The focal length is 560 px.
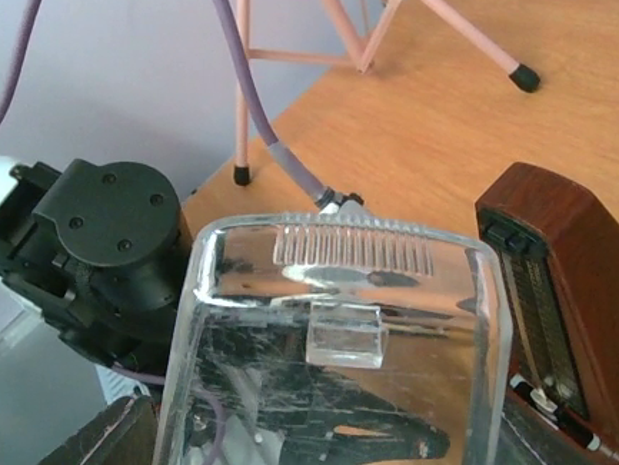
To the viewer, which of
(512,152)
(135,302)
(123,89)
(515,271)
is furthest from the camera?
(123,89)

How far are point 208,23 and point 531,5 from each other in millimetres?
392

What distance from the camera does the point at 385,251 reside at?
0.078m

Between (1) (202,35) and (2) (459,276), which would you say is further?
(1) (202,35)

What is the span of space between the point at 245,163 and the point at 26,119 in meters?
0.269

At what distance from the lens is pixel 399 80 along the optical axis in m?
0.658

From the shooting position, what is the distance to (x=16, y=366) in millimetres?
707

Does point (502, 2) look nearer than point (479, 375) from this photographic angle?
No

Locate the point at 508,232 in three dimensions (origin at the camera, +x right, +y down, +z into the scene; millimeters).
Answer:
(73, 0, 205)

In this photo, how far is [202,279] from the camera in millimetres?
78

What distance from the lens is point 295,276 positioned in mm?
77

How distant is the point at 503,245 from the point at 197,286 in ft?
0.513

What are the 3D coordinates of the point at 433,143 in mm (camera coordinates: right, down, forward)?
(124, -88, 559)

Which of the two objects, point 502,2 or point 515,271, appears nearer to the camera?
point 515,271

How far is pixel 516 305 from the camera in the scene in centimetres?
23.8

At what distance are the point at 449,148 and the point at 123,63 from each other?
0.418m

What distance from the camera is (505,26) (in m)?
0.614

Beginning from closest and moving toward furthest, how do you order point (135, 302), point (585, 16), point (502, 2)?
point (135, 302) < point (585, 16) < point (502, 2)

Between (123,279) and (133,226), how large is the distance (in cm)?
2.7

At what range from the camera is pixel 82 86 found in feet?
2.240

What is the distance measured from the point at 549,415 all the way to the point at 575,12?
453mm

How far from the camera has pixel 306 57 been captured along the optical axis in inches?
25.54

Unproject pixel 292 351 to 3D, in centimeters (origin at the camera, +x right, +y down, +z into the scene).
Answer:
(-0.2, 1.6, 7.6)
